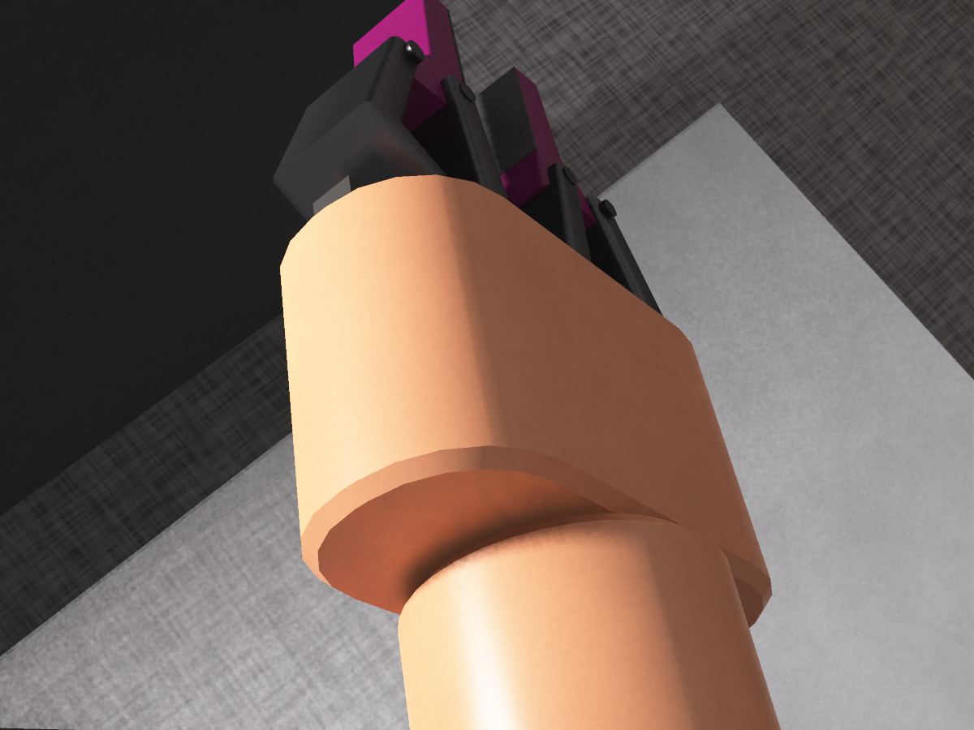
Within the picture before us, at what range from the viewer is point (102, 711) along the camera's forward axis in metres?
0.520

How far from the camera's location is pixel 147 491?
1259mm

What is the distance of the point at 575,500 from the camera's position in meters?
0.177

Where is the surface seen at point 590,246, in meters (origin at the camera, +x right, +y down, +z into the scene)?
(0.023, -0.026, 0.273)

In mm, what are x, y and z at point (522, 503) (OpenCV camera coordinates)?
(5, 20, 175)

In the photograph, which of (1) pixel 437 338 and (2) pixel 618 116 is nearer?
(1) pixel 437 338

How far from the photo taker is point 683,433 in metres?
0.214

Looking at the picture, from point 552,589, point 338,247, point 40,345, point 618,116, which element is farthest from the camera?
point 618,116

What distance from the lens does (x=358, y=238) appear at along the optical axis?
0.192 metres

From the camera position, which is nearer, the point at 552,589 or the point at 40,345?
the point at 552,589

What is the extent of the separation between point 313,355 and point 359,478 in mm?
27

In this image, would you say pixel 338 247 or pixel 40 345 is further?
pixel 40 345

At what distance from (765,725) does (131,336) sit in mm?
954

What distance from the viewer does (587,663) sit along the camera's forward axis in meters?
0.163

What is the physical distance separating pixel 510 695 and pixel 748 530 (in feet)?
0.227

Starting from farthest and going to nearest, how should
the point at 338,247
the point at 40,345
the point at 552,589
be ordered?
the point at 40,345
the point at 338,247
the point at 552,589

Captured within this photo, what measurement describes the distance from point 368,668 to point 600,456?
39.4 centimetres

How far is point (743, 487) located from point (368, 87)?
447mm

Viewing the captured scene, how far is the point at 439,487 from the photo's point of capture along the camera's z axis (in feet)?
0.553

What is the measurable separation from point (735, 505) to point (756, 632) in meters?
0.405

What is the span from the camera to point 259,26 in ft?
2.467

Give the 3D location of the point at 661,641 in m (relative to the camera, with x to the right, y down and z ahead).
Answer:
(0.024, 0.038, 0.167)

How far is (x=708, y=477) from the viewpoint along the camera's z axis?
21.3 cm
